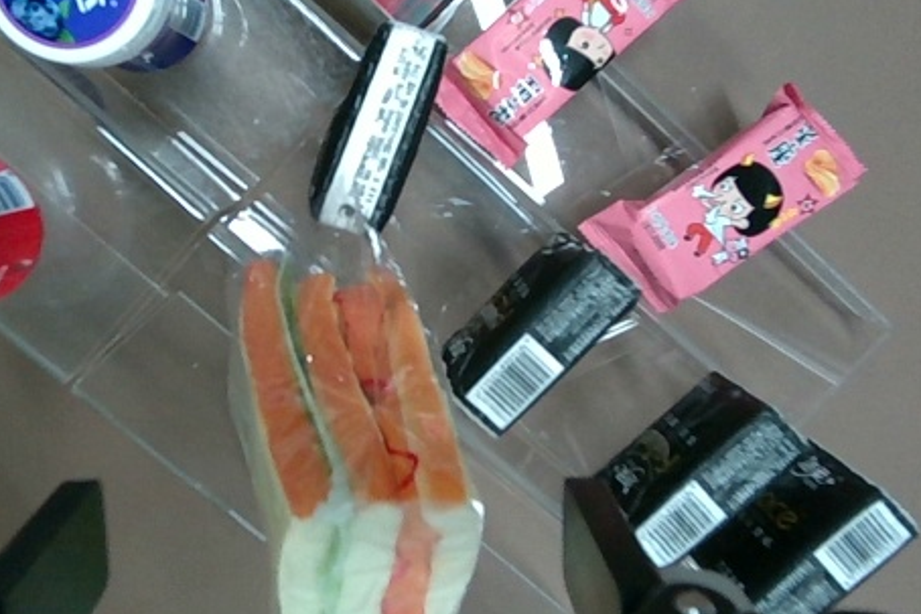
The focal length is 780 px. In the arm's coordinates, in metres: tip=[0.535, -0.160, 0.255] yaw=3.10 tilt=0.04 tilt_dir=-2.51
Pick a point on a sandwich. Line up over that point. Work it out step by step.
Sandwich: pixel (353, 473)
Spot straight below the gripper: (344, 449)
Gap right in the picture ≈ 0.002 m
Gap up in the picture ≈ -0.004 m
Picture right, in the arm's axes = (cos(yaw), sin(yaw)) = (cos(3.10), sin(3.10)) = (-0.999, 0.042)
Picture up, in the arm's axes = (-sin(yaw), cos(yaw)) = (-0.042, -0.999)
Move = gap right × picture right + gap up × picture up = 0.002 × (-0.999, 0.042) + (-0.004) × (-0.042, -0.999) = (-0.002, 0.004) m
New position = tip + move = (0.535, -0.160) + (-0.002, 0.004) = (0.533, -0.156) m
Distance to move = √((-0.002)² + 0.004²) = 0.004 m
Lined up before the move (within 0.02 m)? 0.004 < 0.02, so yes
